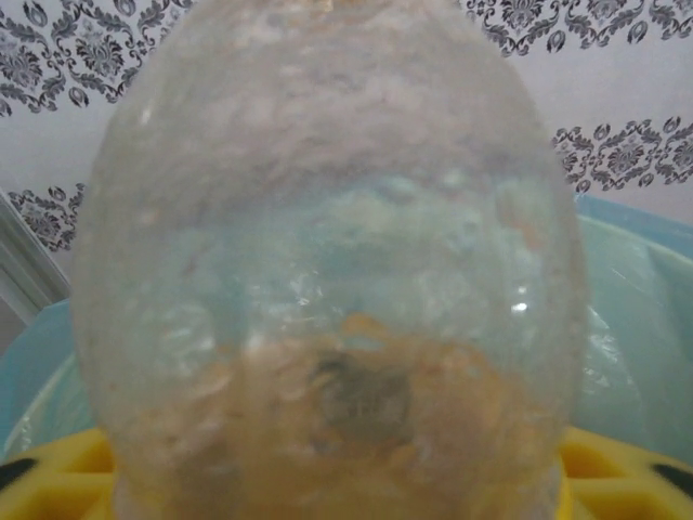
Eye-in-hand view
What depth would a depth sensor at the camera report for pixel (591, 354) in inches? Digits only.
7.9
Estimate the distance that separates pixel (644, 27) and pixel (645, 413). Answer in inches. Digits only.
11.1
Let me know how far beyond pixel (680, 363) pixel (644, 27) sits along the viewing direction. Answer in inches. Digits only.
5.5
How much distance separates the camera from pixel (645, 413) in inches? Digits only.
7.5
depth check: pixel (53, 468) beyond pixel (42, 61)? Yes or no?
no
How far off is pixel (47, 40) from whoever took this picture in inches? Digits only.
11.5
